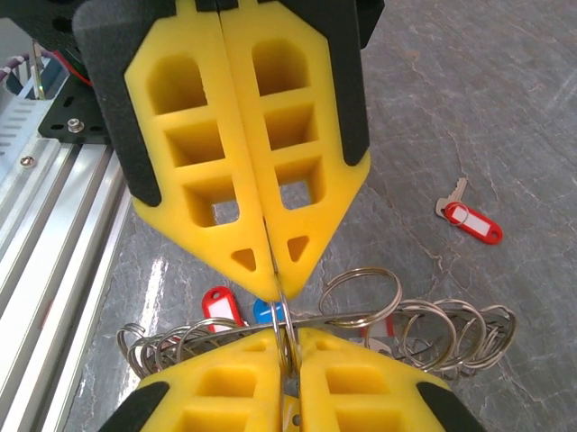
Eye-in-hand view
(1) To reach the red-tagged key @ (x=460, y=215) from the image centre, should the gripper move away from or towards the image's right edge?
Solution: Towards.
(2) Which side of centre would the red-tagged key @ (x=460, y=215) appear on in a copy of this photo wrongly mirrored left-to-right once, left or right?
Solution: Left.
